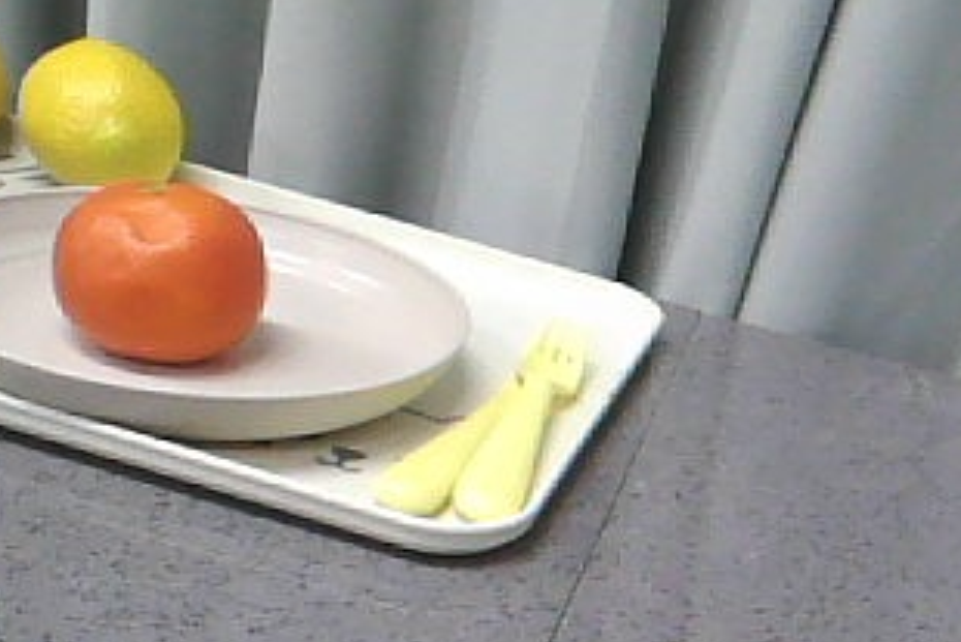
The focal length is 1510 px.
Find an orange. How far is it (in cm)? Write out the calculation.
Pixel: (156, 262)
Endpoints: (54, 272), (268, 272)
Size in pixels = 268 - 54 = 214 px
Actual size ~ 6.9 cm
Distance from the camera = focal length * actual size / size in pixels = 1510 * 6.9 / 214 = 48.7 cm
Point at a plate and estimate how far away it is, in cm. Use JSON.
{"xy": [364, 330], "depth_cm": 58.8}
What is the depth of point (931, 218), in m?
0.691
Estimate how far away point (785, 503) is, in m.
0.542
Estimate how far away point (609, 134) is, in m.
0.683
